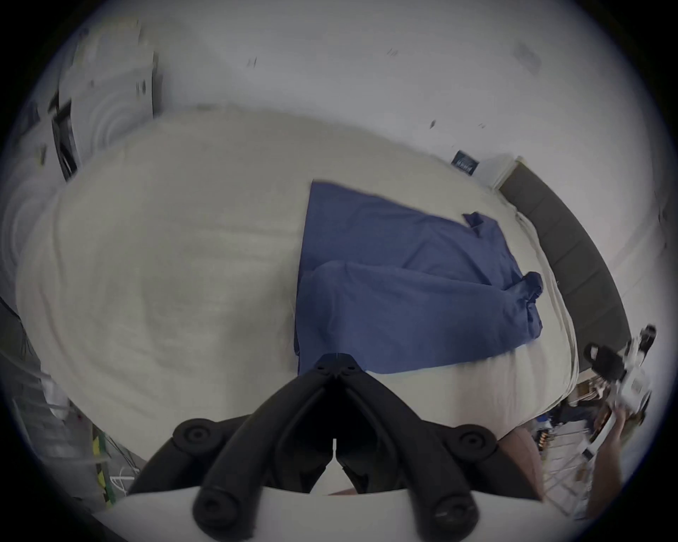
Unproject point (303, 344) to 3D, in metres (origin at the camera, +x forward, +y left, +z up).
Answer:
(0.196, 0.038, -0.075)

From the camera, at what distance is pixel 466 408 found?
8.23 inches

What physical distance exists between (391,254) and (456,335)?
0.536 feet

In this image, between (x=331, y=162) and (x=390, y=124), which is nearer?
(x=331, y=162)

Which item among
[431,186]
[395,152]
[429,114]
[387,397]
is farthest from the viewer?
[429,114]

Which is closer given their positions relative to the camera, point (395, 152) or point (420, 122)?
point (395, 152)

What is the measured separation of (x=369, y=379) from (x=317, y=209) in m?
0.29

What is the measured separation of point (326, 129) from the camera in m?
0.62

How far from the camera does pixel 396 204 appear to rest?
0.40 m

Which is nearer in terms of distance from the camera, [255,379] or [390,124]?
[255,379]

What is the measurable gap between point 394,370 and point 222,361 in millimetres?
192

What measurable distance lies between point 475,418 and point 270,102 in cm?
131.9

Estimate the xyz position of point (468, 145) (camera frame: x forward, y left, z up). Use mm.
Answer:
(853, -745, 732)

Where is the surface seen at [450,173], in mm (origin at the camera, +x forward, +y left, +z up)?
(741, -499, 441)

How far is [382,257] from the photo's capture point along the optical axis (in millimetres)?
300

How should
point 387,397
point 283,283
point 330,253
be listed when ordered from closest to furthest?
point 387,397 < point 283,283 < point 330,253

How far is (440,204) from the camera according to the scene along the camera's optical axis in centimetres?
49.5

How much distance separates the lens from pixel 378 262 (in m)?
0.29

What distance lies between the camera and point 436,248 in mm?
353

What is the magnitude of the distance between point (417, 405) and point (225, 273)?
0.28m

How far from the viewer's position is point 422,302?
0.879ft

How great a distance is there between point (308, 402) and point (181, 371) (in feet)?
0.57

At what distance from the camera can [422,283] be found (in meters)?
0.28
